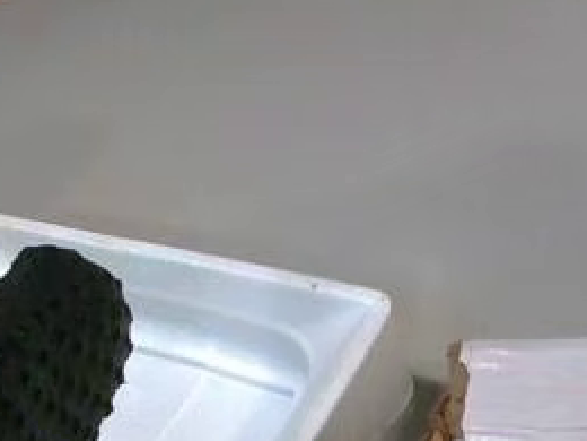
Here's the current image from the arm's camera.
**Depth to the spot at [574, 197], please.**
291mm

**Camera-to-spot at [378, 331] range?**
210mm

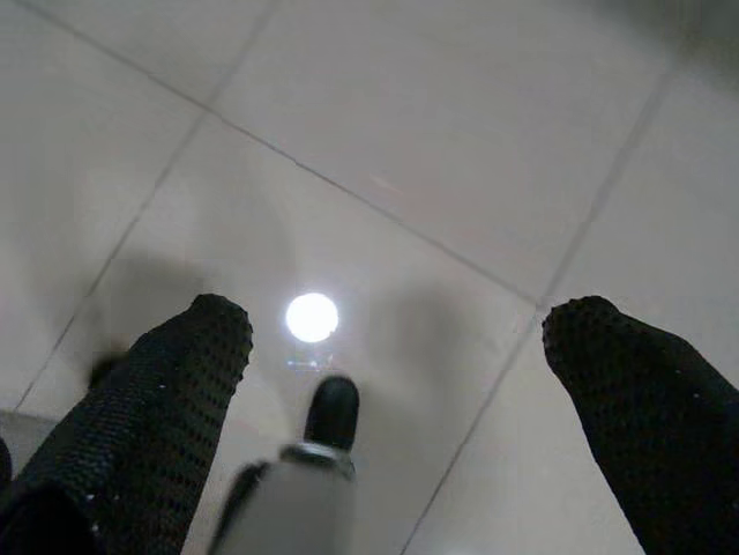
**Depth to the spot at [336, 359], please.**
648mm

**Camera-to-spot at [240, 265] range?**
661mm

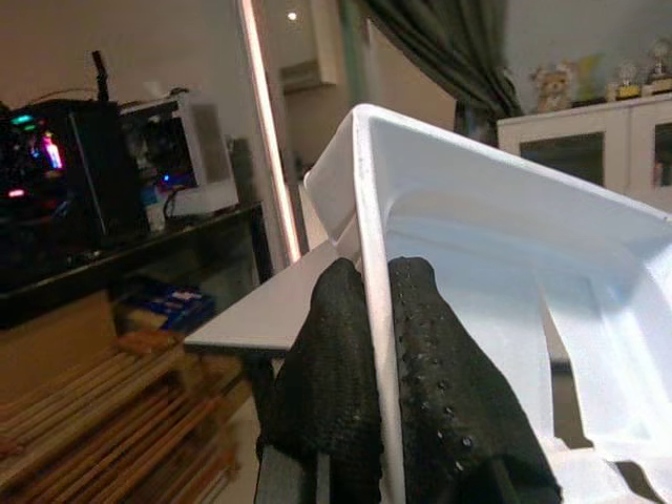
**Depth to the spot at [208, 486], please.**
1141mm

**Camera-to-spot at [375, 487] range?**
60mm

